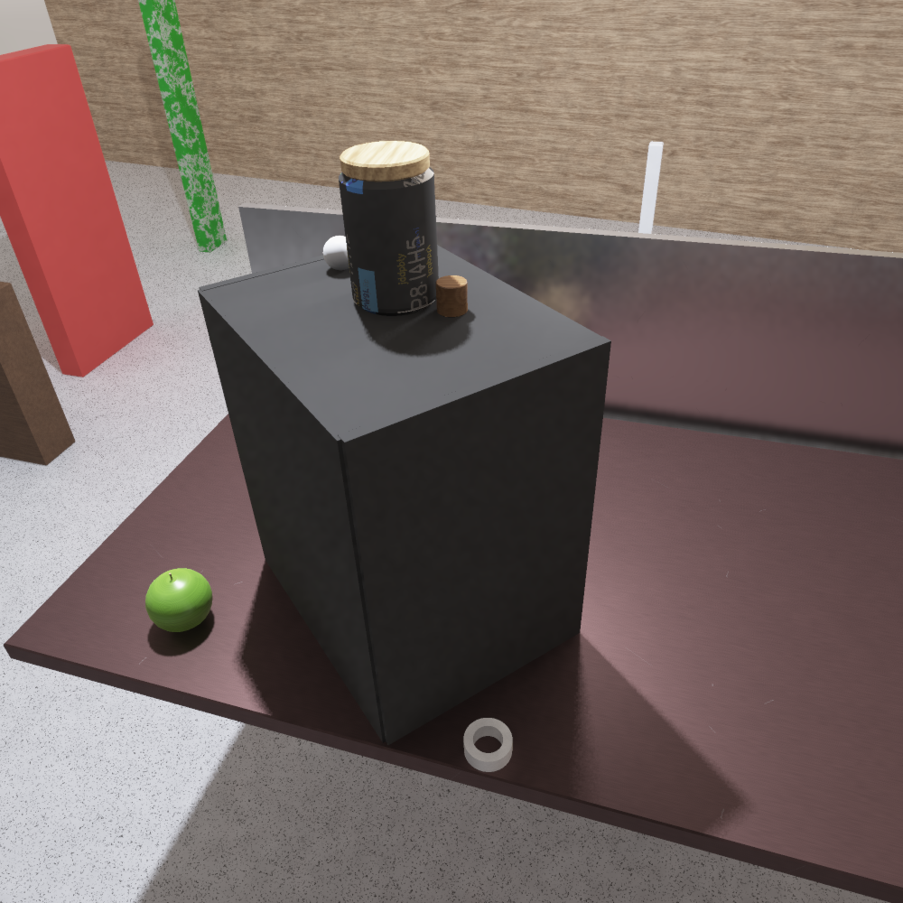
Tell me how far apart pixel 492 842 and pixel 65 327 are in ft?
7.894

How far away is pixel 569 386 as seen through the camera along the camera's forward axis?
681 millimetres

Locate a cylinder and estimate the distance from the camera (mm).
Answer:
[451, 296], 718 mm

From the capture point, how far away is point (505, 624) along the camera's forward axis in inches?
32.25

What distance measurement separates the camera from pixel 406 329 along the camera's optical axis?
71.5cm

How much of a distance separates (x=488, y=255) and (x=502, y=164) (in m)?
3.340

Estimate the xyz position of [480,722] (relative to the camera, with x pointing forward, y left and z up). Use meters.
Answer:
(0.806, -0.032, -0.293)

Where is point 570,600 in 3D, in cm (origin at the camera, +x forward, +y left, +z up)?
(87.2, -13.9, -17.4)

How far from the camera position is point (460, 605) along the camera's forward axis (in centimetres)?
75.5

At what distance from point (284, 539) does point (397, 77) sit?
404.2 centimetres

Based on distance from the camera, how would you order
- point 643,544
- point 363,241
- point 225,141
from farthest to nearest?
point 225,141, point 643,544, point 363,241

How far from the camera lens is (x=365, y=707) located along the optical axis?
824mm

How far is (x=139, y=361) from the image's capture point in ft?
10.003

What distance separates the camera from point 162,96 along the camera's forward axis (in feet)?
11.610

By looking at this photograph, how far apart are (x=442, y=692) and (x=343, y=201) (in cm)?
51.8

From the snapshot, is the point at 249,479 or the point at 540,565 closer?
the point at 540,565

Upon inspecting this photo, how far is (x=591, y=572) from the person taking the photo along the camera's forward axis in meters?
1.005

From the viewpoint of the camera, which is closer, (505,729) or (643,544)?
(505,729)
